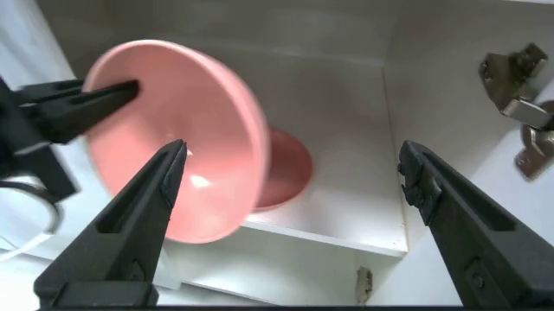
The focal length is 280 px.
<question>Need the farther of the spot at pixel (77, 268) and the spot at pixel (455, 126) from the camera.</question>
<answer>spot at pixel (455, 126)</answer>
<question>Need the farther of the spot at pixel (260, 80) and the spot at pixel (382, 123) from the camera.</question>
<answer>spot at pixel (260, 80)</answer>
<question>Need the farther of the spot at pixel (516, 254) and the spot at pixel (465, 152) from the camera.</question>
<answer>spot at pixel (465, 152)</answer>
<question>What's the depth of the spot at pixel (125, 72) in this frame? Measure in cm. Number only.</question>
<answer>20.8</answer>
<question>How far is the spot at pixel (465, 152) located from the spot at pixel (516, 254)? Measure in cm. Number only.</question>
<answer>24.9</answer>
